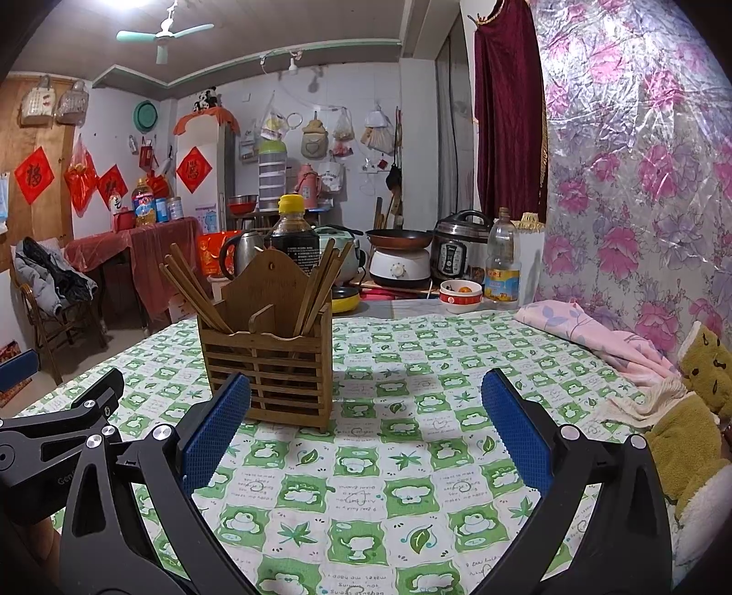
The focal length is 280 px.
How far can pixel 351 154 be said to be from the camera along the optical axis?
2.328 m

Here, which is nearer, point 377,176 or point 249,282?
point 249,282

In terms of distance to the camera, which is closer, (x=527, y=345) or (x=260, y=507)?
(x=260, y=507)

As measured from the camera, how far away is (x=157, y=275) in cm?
149.9

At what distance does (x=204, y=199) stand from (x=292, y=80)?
4.668 ft

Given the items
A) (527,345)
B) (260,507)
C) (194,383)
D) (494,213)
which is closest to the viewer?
(260,507)

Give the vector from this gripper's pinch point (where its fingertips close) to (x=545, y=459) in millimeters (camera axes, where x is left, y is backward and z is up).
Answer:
(-49, 72, -10)

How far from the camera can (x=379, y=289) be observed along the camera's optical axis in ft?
3.337

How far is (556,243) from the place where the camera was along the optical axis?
0.620 meters

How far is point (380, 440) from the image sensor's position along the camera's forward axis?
27.5 cm

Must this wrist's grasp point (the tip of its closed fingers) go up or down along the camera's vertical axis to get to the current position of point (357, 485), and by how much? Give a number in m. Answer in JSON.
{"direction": "down", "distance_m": 0.138}

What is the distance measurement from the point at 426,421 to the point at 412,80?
8.480ft

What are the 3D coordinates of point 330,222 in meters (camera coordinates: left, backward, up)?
(0.339, -2.540, 0.654)

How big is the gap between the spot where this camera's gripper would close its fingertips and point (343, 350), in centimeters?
38.5

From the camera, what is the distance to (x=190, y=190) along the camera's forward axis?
2.117m

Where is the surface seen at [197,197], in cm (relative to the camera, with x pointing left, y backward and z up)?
(154.7, -214.2, 87.4)

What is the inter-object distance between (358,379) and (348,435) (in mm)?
127

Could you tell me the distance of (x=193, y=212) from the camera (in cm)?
218.5

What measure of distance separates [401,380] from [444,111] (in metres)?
2.410

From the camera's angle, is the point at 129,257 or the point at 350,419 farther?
the point at 129,257

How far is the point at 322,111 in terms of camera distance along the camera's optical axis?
2198 mm

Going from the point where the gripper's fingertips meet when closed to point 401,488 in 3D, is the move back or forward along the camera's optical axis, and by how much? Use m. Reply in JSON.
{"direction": "forward", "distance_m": 0.077}

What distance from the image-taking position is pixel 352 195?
2.458 m

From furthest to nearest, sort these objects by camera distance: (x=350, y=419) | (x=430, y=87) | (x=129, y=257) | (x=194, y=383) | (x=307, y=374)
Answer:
(x=430, y=87)
(x=129, y=257)
(x=194, y=383)
(x=350, y=419)
(x=307, y=374)

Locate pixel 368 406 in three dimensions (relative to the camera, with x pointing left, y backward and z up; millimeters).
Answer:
(-2, -339, -145)

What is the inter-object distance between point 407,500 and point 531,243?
871mm

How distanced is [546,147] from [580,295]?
41.1 centimetres
